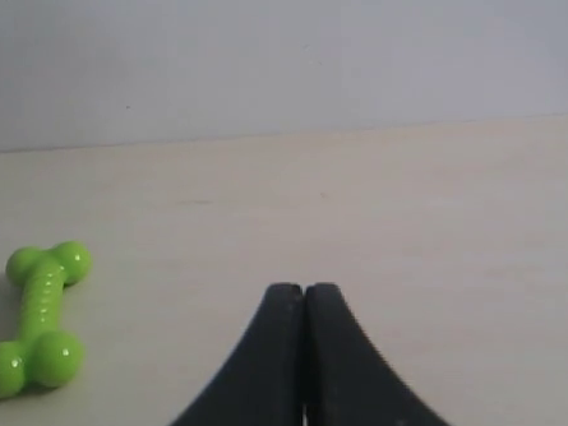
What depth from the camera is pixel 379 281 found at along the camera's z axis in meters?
0.462

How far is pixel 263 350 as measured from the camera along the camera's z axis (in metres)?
0.092

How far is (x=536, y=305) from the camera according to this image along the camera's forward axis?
431 millimetres

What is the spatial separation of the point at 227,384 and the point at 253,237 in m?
0.436

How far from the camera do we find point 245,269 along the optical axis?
1.585ft

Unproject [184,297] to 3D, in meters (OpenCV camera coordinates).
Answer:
(-0.071, 0.060, 0.459)

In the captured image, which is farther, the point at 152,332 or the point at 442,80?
the point at 442,80

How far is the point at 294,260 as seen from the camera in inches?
19.27

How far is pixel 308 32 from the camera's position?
0.628 meters

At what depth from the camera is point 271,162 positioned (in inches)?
25.00

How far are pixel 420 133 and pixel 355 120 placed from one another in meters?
0.072

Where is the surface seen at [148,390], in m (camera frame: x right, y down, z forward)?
(-0.079, 0.104, 0.386)

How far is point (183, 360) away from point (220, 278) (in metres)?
0.083

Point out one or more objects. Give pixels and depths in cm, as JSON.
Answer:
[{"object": "green bone toy", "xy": [36, 318], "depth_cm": 40.7}]

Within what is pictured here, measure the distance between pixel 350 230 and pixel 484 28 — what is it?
0.279 meters

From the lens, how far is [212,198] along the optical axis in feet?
1.896

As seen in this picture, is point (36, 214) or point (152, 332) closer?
point (152, 332)

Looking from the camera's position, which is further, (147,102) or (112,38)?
(147,102)
